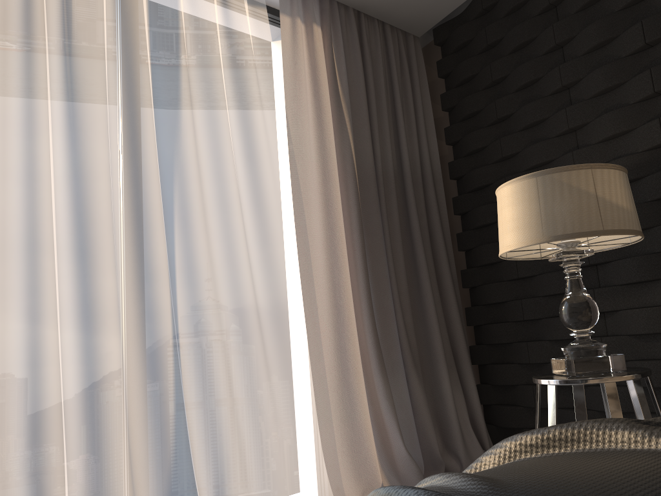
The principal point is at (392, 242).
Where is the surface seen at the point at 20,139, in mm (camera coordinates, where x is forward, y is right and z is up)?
(1825, -1197, 329)

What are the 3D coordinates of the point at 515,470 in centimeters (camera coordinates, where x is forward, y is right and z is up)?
(66, 14, -26)

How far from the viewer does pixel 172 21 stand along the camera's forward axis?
2265 millimetres

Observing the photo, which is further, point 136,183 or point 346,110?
point 346,110

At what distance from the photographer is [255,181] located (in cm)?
243

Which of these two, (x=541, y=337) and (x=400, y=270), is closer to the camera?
(x=541, y=337)

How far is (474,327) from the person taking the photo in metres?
2.99

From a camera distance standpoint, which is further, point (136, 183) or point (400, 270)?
point (400, 270)

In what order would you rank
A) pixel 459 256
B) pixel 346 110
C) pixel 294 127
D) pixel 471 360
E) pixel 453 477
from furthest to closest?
pixel 459 256 > pixel 471 360 > pixel 346 110 > pixel 294 127 > pixel 453 477

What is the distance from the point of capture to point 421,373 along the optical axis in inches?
108

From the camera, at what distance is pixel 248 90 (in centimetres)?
246

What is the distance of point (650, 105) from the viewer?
2204mm

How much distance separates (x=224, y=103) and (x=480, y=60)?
4.46 ft

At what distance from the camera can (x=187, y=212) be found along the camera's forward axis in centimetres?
217

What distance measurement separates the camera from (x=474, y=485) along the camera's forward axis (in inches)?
23.5

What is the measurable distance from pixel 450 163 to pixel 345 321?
3.69ft

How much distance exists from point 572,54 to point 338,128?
1.11 meters

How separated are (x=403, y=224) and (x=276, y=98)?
2.97ft

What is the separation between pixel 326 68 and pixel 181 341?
4.93 feet

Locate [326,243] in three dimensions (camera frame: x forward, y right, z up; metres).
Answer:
(2.59, -0.30, 0.00)

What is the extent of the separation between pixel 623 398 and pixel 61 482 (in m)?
1.98

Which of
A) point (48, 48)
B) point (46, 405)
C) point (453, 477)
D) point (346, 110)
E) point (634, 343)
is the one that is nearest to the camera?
point (453, 477)

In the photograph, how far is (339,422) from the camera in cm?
245
